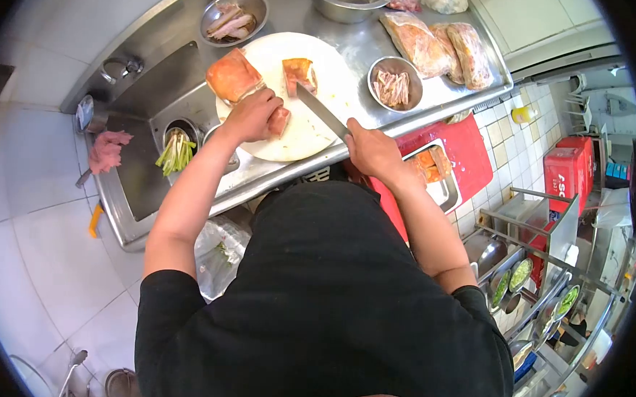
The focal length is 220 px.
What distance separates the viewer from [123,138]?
2.077 ft

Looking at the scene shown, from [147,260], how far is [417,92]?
2.480ft

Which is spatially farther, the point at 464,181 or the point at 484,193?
the point at 484,193

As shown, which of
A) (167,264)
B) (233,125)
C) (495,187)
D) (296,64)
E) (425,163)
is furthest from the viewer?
(495,187)

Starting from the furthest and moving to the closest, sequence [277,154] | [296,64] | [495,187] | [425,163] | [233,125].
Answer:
1. [495,187]
2. [425,163]
3. [277,154]
4. [296,64]
5. [233,125]

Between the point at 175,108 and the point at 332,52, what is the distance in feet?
2.72

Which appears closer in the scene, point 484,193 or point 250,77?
point 250,77

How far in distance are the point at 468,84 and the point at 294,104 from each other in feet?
1.91

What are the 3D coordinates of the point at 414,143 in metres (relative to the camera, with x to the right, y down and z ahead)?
(0.424, -0.236, 0.892)

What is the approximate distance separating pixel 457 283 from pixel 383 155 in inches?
9.97

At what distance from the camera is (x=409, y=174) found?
0.37 meters

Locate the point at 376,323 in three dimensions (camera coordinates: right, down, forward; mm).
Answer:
(55, 115, 177)

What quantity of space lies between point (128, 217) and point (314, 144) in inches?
30.23

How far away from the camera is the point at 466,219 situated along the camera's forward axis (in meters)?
1.56

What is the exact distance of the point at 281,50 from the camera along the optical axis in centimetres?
47.6

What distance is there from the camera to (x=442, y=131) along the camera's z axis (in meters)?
0.90

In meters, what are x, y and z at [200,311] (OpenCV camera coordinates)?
(-0.126, 0.126, 0.196)

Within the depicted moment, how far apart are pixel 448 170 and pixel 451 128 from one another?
0.802ft

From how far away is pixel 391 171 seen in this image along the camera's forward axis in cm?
37.3

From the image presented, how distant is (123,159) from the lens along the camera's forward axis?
26.17 inches

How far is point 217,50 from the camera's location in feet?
1.84

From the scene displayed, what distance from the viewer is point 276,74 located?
1.655 ft

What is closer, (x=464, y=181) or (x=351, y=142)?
(x=351, y=142)
